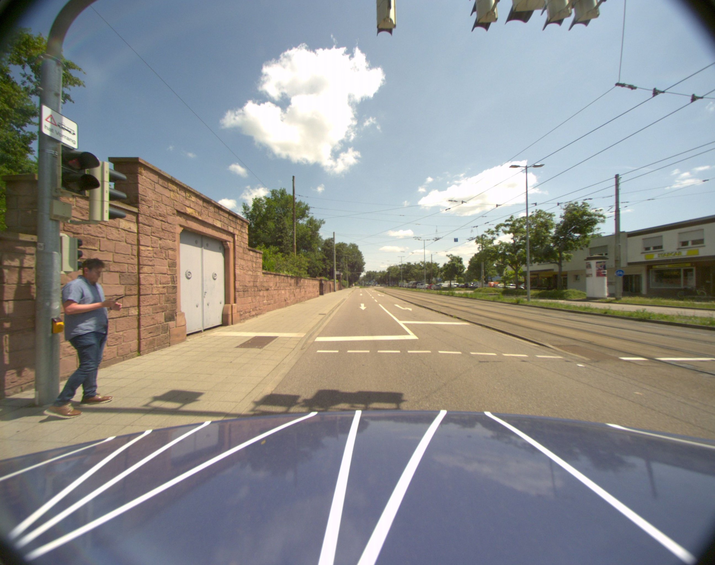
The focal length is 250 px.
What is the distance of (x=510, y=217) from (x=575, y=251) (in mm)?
9192

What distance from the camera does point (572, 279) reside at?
3647 centimetres

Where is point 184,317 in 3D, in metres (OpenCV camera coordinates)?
(-4.66, 0.86, 6.69)

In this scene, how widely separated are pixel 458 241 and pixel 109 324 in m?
22.3

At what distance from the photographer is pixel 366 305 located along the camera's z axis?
764 inches

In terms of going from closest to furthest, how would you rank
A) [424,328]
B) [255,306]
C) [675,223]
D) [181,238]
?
1. [181,238]
2. [424,328]
3. [255,306]
4. [675,223]

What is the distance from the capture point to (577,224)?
27.0 meters

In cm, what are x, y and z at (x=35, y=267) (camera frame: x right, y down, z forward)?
(-382, -21, 297)

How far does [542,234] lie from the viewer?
1107 inches

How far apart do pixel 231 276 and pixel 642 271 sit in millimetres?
39945

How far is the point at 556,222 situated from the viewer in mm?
28875

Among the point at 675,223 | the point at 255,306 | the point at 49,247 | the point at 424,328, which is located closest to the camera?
the point at 49,247

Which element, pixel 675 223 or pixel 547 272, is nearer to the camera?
pixel 675 223

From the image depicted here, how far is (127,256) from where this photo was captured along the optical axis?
190 inches

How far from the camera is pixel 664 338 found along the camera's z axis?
774cm

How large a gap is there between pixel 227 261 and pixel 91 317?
5.92 m

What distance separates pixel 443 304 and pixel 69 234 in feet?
64.6

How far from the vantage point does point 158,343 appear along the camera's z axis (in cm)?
547

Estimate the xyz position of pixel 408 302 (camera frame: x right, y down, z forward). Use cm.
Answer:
(463, 161, 2320)

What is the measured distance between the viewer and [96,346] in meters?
3.03

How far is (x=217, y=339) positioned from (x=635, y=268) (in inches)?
1608

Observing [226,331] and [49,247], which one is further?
[226,331]

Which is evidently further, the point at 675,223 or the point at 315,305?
the point at 675,223
